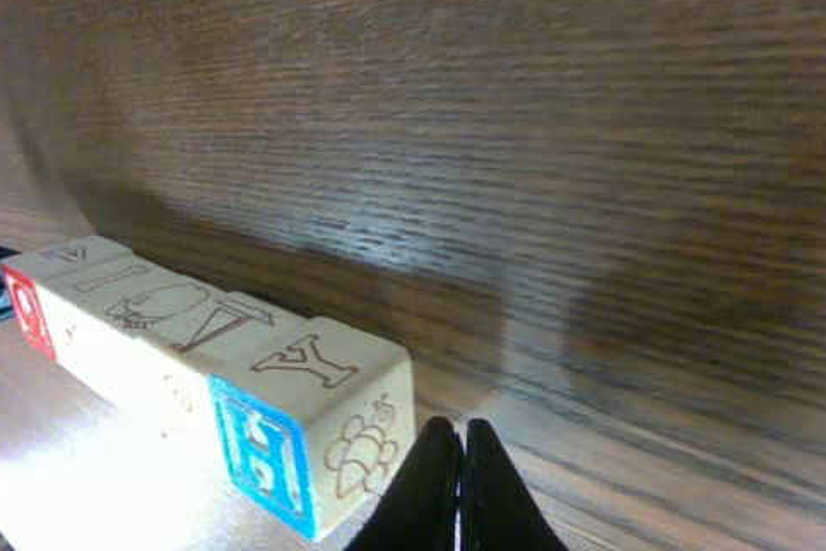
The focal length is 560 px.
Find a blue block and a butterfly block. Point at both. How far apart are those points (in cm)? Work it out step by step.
Blue block: pixel (264, 445), depth ≈ 10.9 cm
Butterfly block: pixel (313, 396), depth ≈ 10.7 cm
Offset across the image ≈ 1.5 cm
Depth offset = 10.9 - 10.7 = 0.2 cm
Total distance = sqrt(offset across the image^2 + depth offset^2) = sqrt(1.5^2 + 0.2^2) = 1.5 cm
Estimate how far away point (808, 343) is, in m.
0.075
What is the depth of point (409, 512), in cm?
6.2
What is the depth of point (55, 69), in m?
0.184
